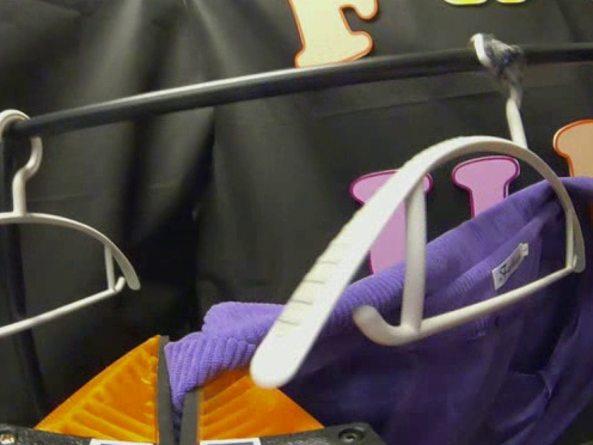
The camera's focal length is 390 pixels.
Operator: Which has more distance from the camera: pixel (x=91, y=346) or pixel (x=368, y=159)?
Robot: Pixel (x=368, y=159)
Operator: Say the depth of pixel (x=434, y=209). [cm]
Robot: 67.6 cm
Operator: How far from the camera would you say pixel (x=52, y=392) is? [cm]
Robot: 43.6 cm
